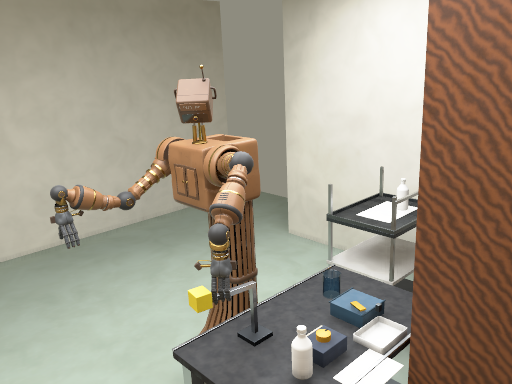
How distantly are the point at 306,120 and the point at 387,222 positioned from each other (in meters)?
1.938

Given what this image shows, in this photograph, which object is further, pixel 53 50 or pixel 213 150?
pixel 53 50

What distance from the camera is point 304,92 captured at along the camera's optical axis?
4527 millimetres

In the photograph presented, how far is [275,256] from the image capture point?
14.898ft

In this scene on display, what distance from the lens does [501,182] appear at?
1254 mm

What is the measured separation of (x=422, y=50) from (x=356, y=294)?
2.430 meters

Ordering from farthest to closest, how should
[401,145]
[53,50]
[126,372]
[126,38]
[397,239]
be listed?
[126,38], [53,50], [401,145], [397,239], [126,372]

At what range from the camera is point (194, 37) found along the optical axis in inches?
231.21

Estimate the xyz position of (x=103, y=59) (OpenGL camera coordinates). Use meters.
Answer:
(-1.735, 1.507, -5.099)

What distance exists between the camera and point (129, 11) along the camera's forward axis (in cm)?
521.3

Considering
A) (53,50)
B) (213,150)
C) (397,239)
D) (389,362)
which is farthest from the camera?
(53,50)

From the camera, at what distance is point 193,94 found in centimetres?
210.7

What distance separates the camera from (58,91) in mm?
4823

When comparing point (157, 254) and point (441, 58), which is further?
point (157, 254)

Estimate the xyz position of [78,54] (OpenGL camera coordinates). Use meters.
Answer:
(-1.941, 1.503, -4.901)

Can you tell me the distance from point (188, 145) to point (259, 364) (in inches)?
43.82

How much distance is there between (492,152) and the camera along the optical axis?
4.112 ft

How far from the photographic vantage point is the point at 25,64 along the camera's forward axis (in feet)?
14.960

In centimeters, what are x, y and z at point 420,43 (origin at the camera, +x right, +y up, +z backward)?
(130.5, 117.8, -355.6)

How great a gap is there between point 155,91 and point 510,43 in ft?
16.170

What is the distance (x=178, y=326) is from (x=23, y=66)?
3121 mm

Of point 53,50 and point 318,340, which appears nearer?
point 318,340

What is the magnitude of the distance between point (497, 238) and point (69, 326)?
124.99 inches
